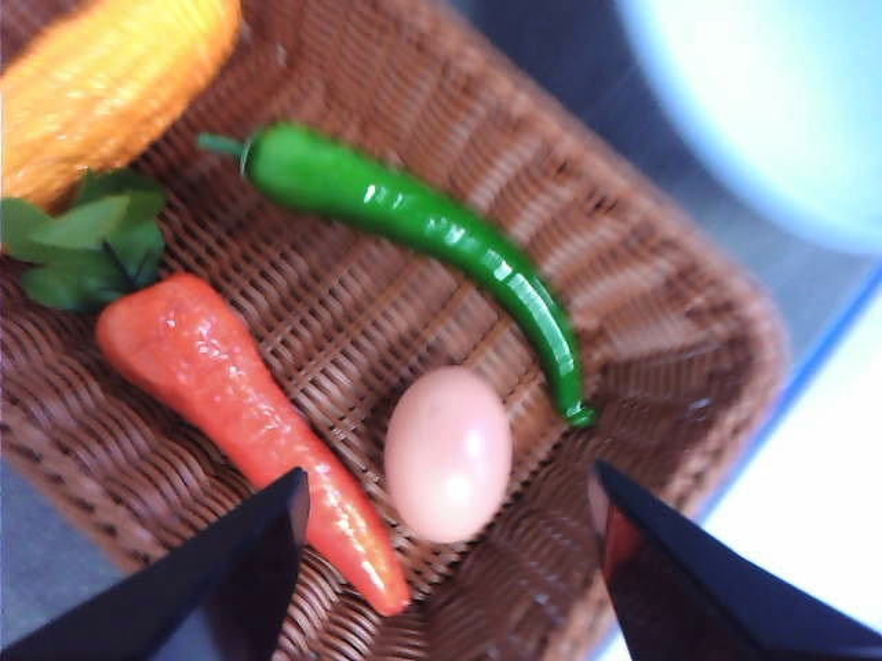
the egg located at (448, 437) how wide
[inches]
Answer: 1.8 in
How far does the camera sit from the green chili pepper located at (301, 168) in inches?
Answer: 8.8 in
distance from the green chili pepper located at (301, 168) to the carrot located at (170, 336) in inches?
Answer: 2.9 in
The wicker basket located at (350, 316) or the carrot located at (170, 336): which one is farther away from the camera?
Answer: the wicker basket
